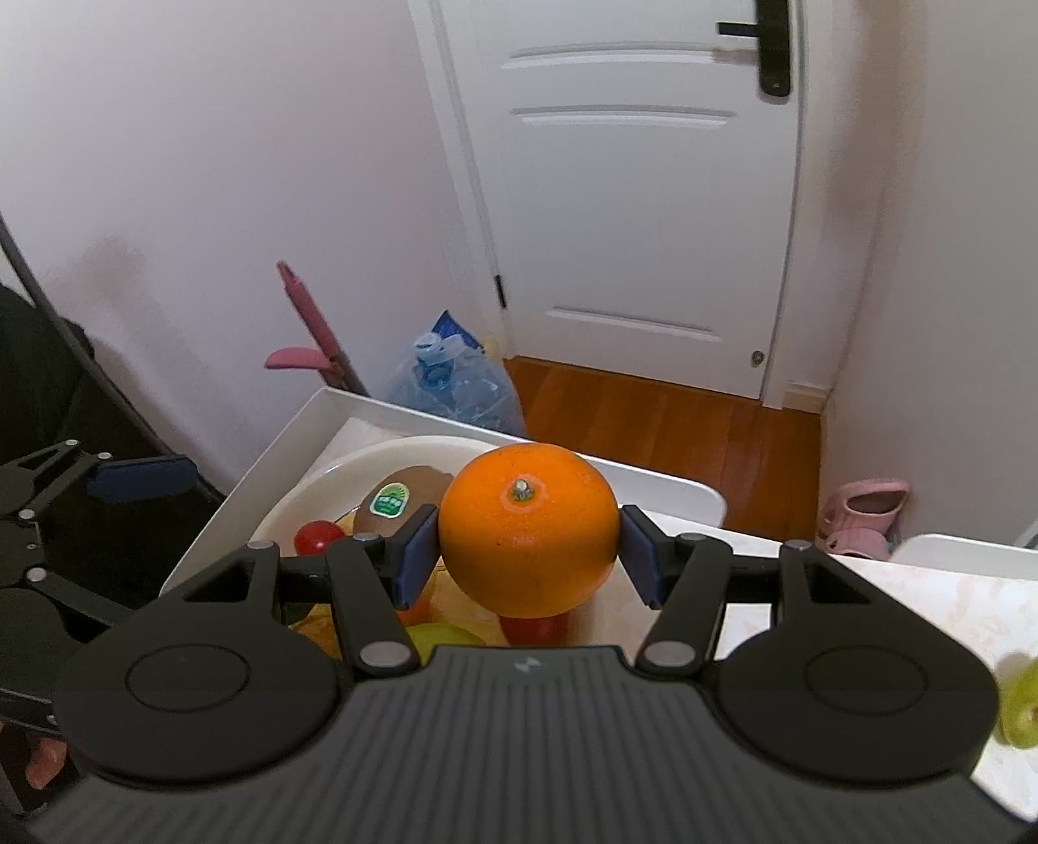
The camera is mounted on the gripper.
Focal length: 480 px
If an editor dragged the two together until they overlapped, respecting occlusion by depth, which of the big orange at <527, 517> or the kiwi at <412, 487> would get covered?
the kiwi

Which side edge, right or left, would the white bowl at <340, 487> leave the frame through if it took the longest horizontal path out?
right

